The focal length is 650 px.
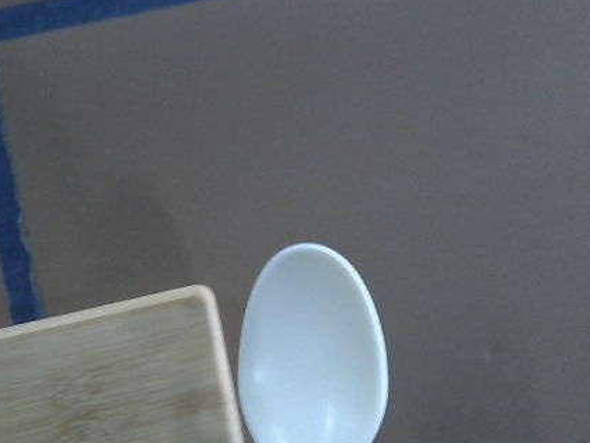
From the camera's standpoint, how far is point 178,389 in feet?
0.60

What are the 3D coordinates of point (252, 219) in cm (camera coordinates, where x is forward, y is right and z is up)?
(20.7, -1.3, 0.1)

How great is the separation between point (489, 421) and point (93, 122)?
0.524 ft

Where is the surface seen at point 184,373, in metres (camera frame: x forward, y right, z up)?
(0.183, -0.031, -0.043)

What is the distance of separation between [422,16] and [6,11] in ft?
0.44

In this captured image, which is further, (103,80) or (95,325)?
(103,80)

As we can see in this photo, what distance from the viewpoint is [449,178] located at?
218mm

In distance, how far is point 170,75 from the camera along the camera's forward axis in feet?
0.68

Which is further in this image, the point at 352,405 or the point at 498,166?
the point at 498,166

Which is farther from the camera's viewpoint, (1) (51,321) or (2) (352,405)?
(1) (51,321)

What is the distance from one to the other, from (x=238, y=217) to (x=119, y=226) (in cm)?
3.7

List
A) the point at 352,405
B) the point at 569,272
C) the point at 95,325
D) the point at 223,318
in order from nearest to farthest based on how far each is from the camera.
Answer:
the point at 352,405, the point at 95,325, the point at 223,318, the point at 569,272

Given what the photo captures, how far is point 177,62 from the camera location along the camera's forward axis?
0.21 meters

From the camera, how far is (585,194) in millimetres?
225

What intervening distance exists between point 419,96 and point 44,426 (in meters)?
0.15

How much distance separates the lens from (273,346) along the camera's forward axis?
0.16 m

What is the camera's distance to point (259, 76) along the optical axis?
211 mm

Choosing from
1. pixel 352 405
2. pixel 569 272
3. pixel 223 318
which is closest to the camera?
pixel 352 405

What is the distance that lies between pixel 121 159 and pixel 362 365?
3.94 inches

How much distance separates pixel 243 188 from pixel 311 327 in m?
0.06

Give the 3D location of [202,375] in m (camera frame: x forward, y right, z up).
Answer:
(0.184, -0.026, -0.044)

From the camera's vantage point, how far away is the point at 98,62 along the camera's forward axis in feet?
0.67

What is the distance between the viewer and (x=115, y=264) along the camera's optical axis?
199 mm
